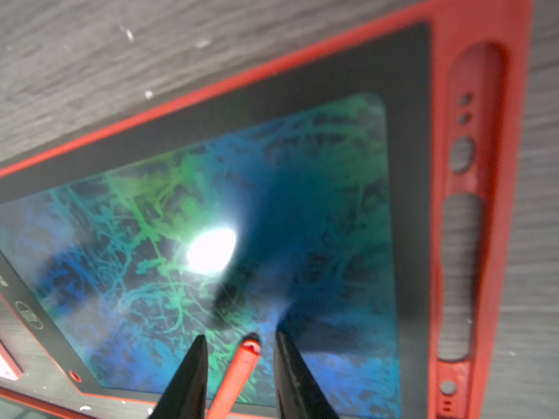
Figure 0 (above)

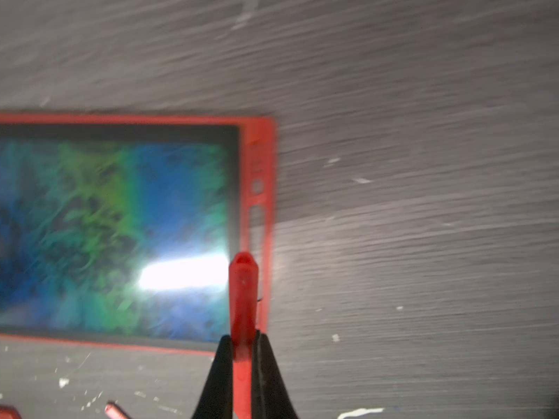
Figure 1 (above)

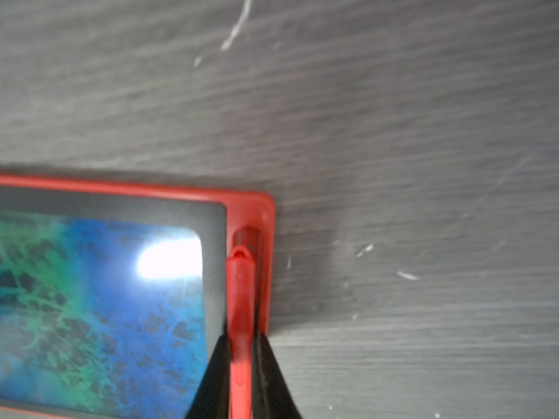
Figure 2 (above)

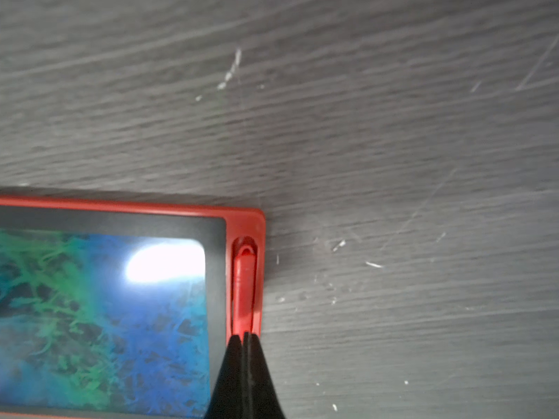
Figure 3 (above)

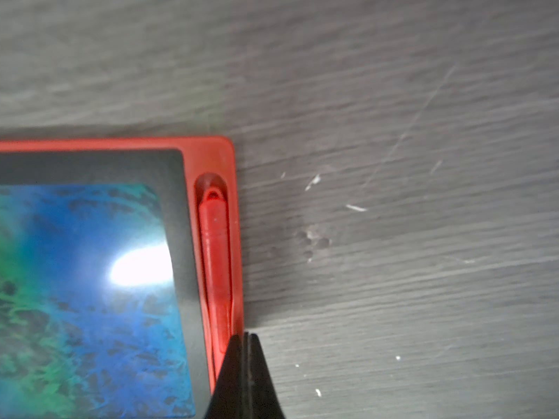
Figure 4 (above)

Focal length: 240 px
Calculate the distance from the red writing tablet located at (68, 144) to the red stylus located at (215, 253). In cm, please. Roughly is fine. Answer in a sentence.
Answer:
It's about 5 cm.
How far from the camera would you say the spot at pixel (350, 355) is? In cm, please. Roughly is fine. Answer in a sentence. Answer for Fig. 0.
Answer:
It's about 9 cm away.
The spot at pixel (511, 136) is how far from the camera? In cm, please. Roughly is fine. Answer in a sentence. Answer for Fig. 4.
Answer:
It's about 8 cm away.
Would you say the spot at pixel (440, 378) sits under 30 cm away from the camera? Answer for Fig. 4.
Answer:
yes
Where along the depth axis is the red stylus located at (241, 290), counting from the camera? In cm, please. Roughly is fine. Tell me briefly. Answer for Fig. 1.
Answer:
Close to 8 cm.
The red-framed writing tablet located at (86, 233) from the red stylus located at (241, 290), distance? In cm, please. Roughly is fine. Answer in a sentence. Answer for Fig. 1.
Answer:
My estimate is 11 cm.
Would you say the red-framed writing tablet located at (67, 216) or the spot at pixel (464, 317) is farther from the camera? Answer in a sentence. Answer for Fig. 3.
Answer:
I think the spot at pixel (464, 317).
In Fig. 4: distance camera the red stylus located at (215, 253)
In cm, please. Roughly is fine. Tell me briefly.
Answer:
8 cm or so.
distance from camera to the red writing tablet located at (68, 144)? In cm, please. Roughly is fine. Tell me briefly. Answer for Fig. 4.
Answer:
6 cm.
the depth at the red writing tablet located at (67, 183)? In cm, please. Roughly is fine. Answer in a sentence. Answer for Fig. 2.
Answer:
That's 7 cm.
